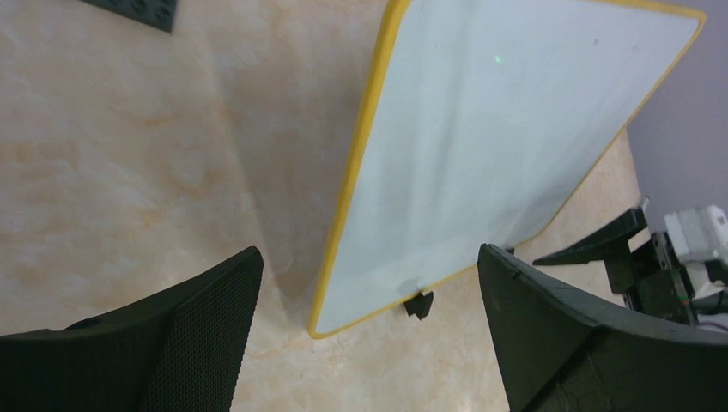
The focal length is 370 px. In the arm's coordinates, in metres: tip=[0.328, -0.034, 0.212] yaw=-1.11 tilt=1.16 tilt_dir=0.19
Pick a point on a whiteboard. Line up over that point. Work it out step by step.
Whiteboard: pixel (512, 81)
Where the gripper would land: (250, 270)
Error right in the picture ≈ 0.091 m
Error up in the picture ≈ 0.103 m
Picture right, in the arm's axes = (cos(yaw), sin(yaw)) = (cos(-1.11), sin(-1.11)) = (0.445, -0.896)
Picture up, in the arm's axes = (-sin(yaw), cos(yaw)) = (0.896, 0.445)
Move = error right · picture right + error up · picture up = 0.091 · (0.445, -0.896) + 0.103 · (0.896, 0.445) = (0.133, -0.036) m
Target = tip + move = (0.328, -0.034) + (0.133, -0.036) = (0.461, -0.070) m
Length of the move = √(0.133² + (-0.036)²) = 0.138 m
Lined up already (within 0.02 m)? 0.138 ≥ 0.02, so no
